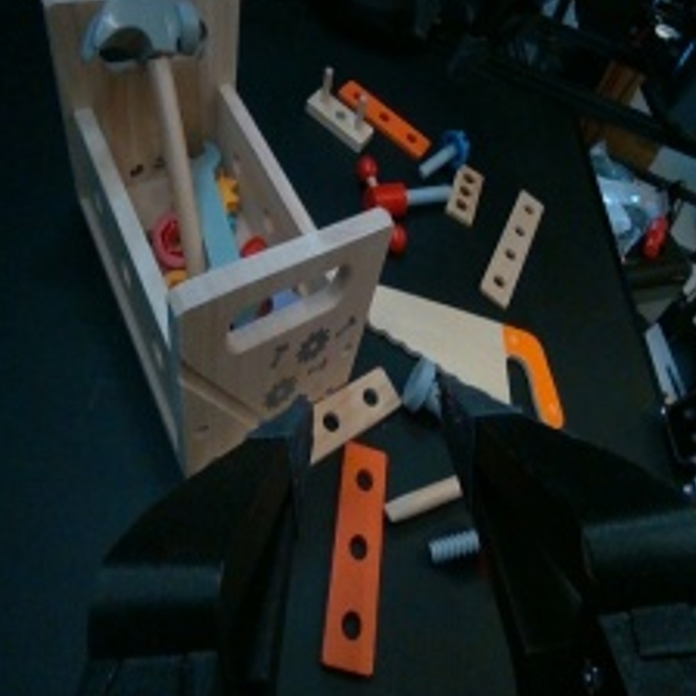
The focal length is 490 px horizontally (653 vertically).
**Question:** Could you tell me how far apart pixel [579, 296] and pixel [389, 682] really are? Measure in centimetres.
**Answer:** Approx. 30.1 cm.

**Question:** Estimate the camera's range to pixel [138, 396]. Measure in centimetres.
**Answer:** Approx. 28.1 cm.

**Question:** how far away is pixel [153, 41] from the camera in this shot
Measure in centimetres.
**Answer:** Approx. 23.9 cm.

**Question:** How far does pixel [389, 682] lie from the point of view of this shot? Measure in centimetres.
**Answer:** Approx. 24.7 cm.

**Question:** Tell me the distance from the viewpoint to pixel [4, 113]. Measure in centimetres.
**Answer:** Approx. 35.1 cm.

